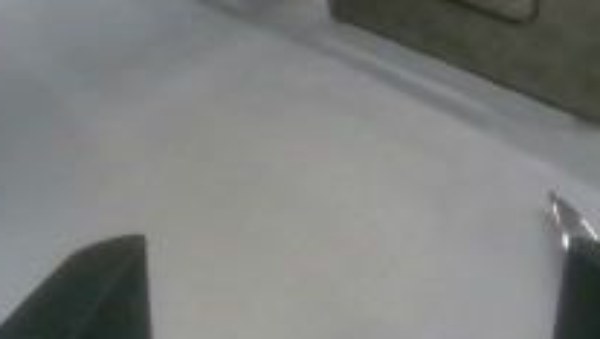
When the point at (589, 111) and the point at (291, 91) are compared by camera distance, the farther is the point at (291, 91).
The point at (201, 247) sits 8.7 inches from the camera.
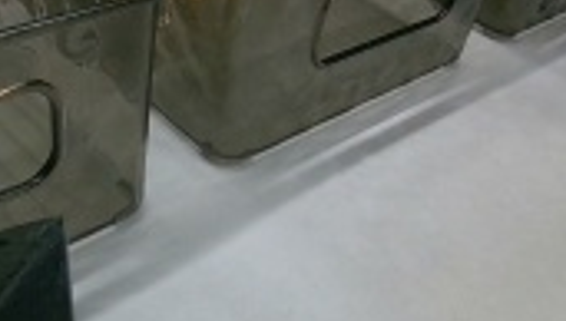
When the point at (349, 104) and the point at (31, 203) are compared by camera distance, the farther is the point at (349, 104).
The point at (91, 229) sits 8.4 inches from the camera.
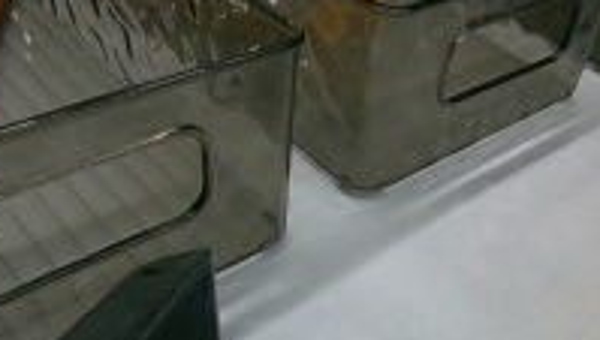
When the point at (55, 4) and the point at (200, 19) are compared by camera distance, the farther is the point at (55, 4).
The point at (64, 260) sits 8.5 inches from the camera.
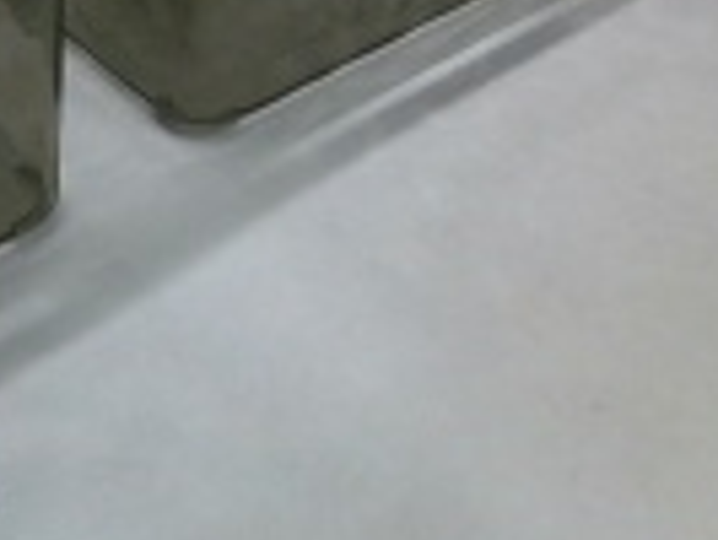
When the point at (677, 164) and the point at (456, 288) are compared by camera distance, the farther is the point at (677, 164).
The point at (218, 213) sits 9.1 inches from the camera.
